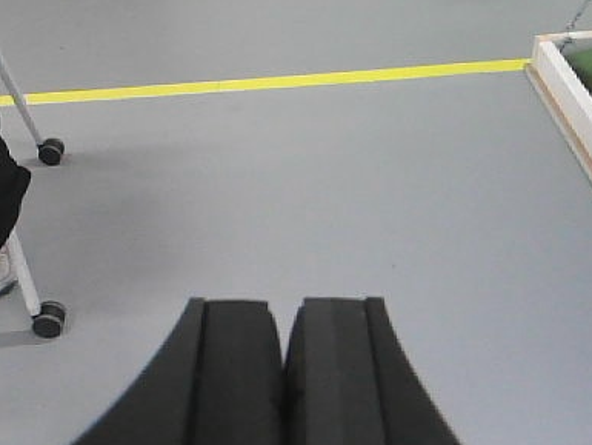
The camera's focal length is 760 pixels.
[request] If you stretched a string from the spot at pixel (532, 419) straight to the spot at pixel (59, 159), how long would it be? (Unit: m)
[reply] 1.120 m
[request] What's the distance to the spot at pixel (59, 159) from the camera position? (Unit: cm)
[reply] 170.5 cm
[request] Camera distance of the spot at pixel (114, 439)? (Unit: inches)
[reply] 3.8 in
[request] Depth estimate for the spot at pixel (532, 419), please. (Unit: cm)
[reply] 114.5 cm
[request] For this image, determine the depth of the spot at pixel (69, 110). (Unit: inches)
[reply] 73.8 in
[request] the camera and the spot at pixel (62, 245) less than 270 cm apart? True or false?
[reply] true
